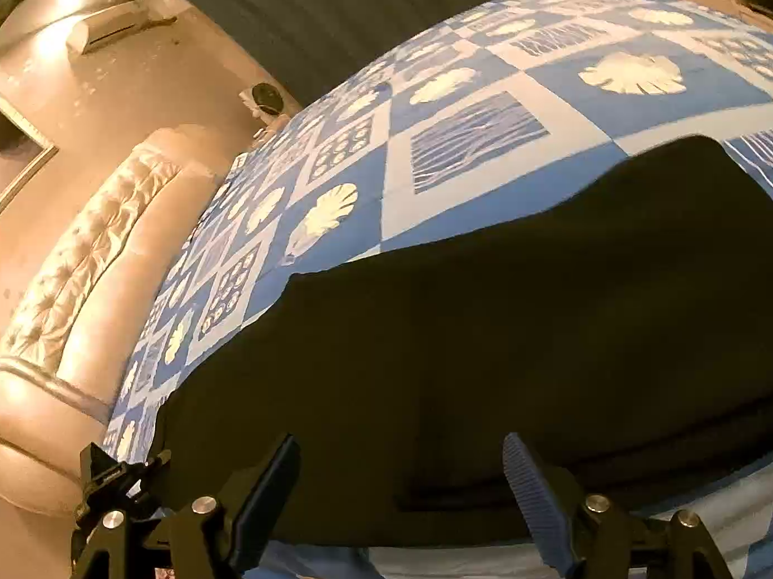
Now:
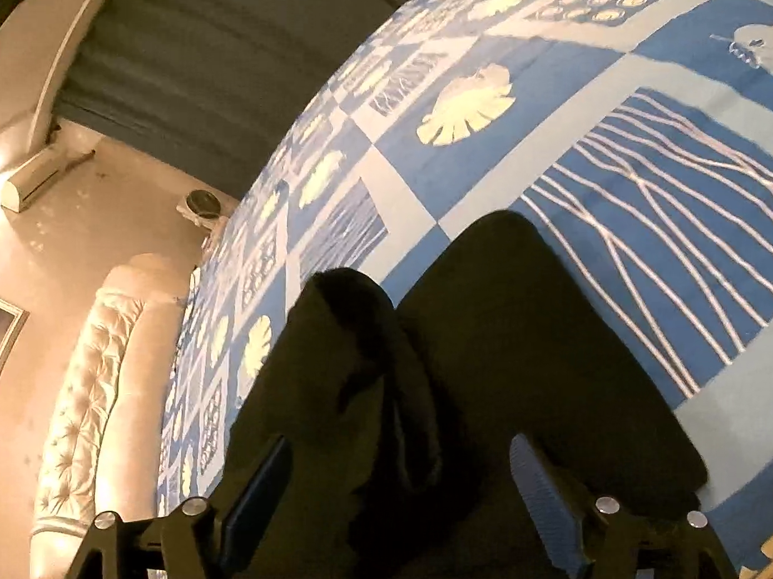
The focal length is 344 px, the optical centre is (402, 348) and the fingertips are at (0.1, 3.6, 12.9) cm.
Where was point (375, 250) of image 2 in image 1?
[530, 143]
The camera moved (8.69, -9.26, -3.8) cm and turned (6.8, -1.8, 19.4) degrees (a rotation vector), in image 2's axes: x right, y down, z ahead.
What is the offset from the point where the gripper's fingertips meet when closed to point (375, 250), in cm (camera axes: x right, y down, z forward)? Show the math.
In image 1: (530, 143)
Lens distortion: too large to triangulate
Depth ≈ 31.3 cm
Right of the camera ≈ -2.5 cm
Down from the camera ≈ -9.2 cm
From the fingertips = (right, down, depth) − fingertips = (-2.5, -9.2, 31.3) − (0.1, 3.6, 12.9) = (-2.6, -12.8, 18.4) cm
Between the fingers? no
